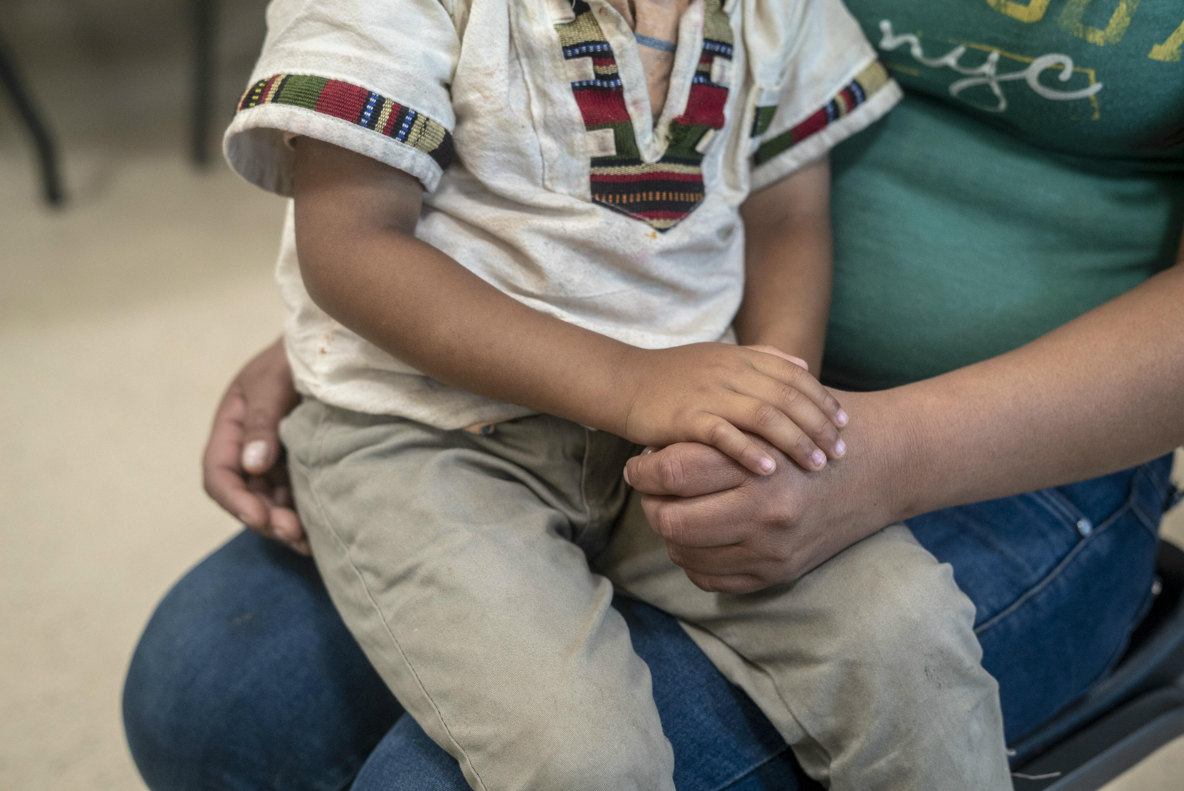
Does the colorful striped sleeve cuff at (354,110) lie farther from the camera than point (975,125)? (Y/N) N.
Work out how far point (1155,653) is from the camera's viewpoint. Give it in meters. 0.846 meters.
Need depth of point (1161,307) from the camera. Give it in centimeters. 69.2 centimeters.
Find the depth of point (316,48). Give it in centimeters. 66.5 centimeters.
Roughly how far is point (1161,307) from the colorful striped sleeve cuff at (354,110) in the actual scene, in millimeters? 464 millimeters.
